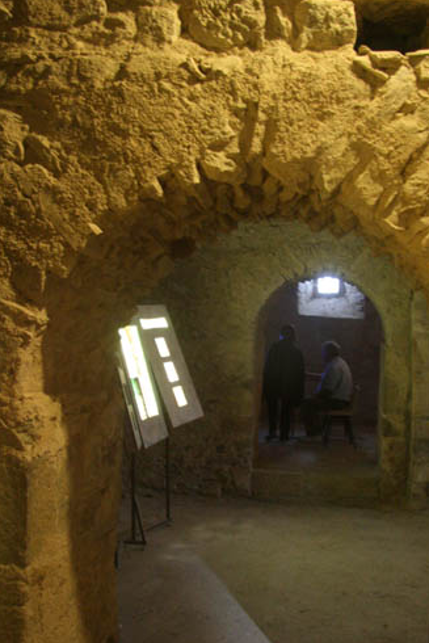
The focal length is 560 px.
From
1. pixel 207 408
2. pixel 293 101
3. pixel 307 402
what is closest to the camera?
pixel 293 101

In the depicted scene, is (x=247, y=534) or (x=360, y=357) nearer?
(x=247, y=534)

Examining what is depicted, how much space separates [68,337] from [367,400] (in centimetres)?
864

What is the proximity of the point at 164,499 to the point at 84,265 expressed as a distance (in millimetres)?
4430

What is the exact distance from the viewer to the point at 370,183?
187 centimetres

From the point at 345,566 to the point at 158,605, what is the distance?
1.58m

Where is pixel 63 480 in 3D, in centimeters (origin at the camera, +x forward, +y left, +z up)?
(223, 60, -64)

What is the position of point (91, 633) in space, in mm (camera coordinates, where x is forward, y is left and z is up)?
(2518, 564, -1428)

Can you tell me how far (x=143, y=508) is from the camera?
225 inches

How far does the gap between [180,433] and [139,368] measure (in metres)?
1.88

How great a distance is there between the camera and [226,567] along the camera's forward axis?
430 centimetres

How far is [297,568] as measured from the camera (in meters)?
4.28

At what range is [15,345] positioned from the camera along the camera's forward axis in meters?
2.00

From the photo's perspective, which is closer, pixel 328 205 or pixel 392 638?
pixel 328 205

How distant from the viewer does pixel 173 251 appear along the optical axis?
2.72m

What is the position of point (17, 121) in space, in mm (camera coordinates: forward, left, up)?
(1992, 672, 684)

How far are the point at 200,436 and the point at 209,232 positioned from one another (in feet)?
12.7

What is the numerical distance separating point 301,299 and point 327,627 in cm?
740

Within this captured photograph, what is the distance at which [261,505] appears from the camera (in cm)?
586

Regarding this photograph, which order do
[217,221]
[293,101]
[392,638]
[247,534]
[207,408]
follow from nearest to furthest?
[293,101] → [217,221] → [392,638] → [247,534] → [207,408]

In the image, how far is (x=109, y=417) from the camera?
2786 mm

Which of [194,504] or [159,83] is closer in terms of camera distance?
[159,83]

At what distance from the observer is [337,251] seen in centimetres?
567
